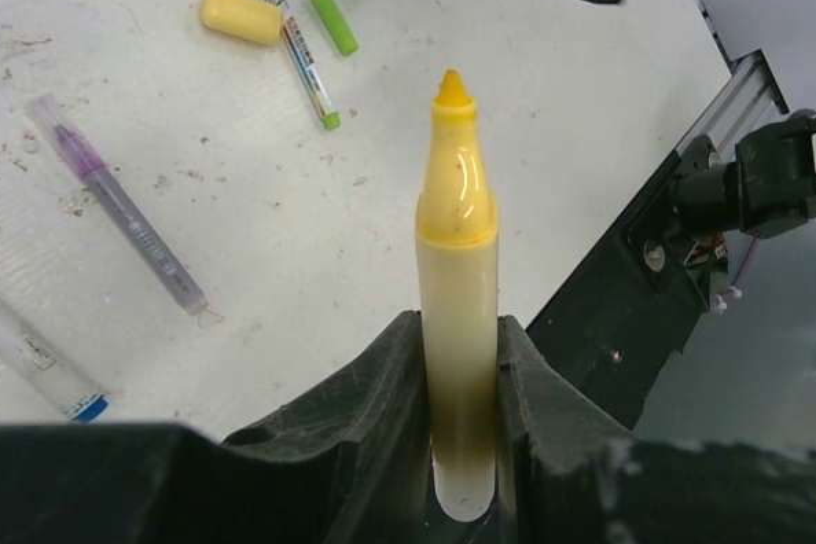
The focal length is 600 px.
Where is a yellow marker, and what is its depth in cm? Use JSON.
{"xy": [458, 205], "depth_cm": 9.3}
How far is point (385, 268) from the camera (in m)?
0.375
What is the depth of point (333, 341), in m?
0.345
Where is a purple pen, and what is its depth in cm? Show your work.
Location: (46, 113)
Opposite edges: (35, 99), (201, 310)
Size in pixels = √((201 − 35)² + (310 − 99)²) = 268 px
Actual size ≈ 12.1 cm
Distance = focal length × actual size ÷ size in pixels = 600 × 12.1 ÷ 268 = 27.1 cm
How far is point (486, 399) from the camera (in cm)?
11.4
